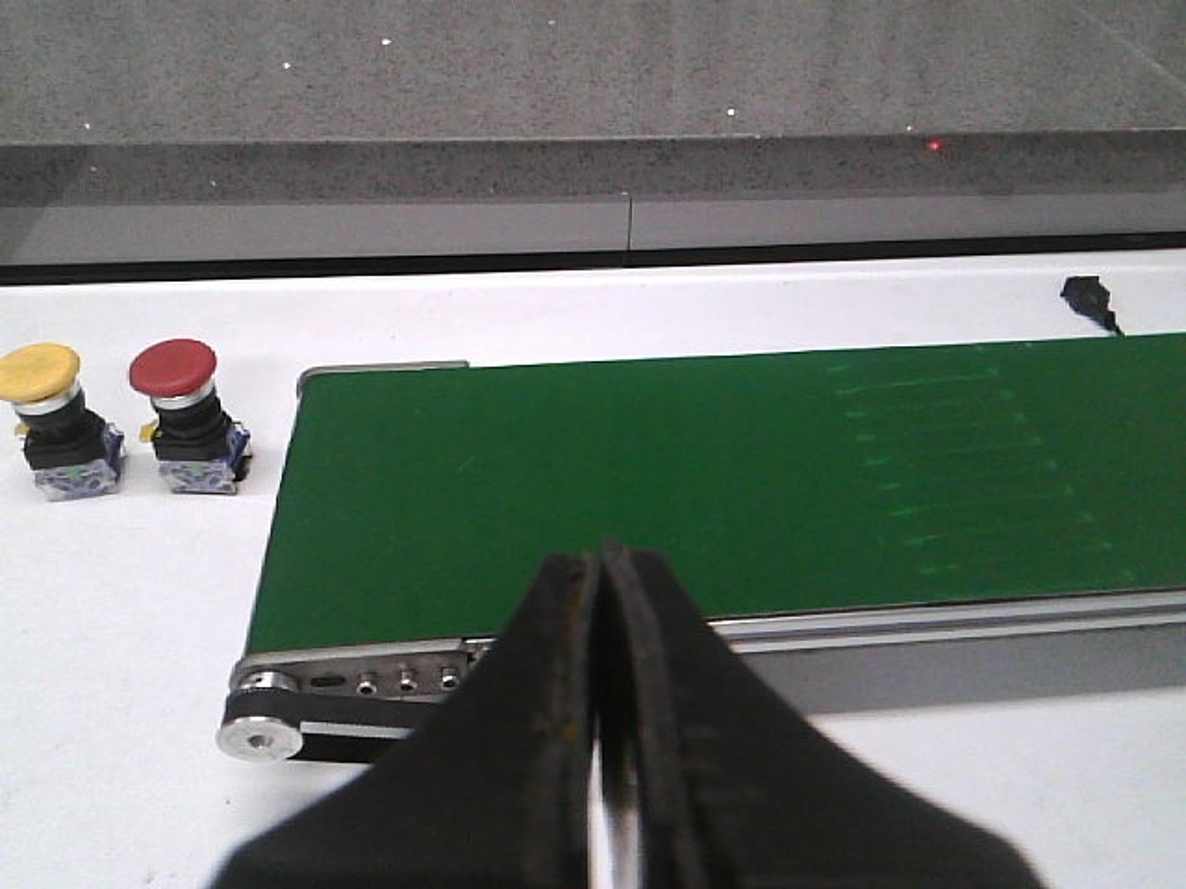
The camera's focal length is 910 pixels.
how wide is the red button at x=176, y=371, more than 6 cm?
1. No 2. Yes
1
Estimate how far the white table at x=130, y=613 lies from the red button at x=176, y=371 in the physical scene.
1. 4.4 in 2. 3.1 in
1
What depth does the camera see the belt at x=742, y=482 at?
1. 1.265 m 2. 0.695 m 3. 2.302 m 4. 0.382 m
4
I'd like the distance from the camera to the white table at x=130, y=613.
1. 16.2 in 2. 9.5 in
1
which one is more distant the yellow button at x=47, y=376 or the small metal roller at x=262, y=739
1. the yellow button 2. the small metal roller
1
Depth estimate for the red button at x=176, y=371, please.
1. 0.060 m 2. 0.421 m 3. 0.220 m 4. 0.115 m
2
